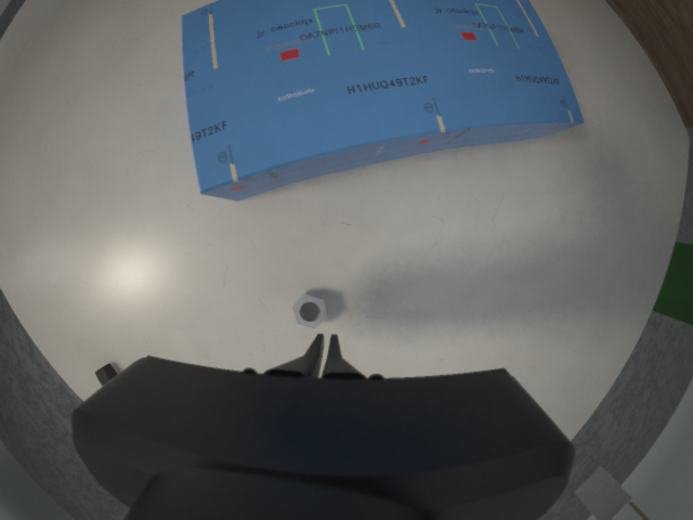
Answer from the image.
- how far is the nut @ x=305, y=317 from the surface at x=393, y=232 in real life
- 2.5 inches.
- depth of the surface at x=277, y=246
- 5.4 inches.
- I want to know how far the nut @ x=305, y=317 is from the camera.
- 5.5 inches.
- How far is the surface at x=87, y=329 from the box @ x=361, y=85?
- 9.2 inches.
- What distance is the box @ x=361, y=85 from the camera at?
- 3.5 inches.
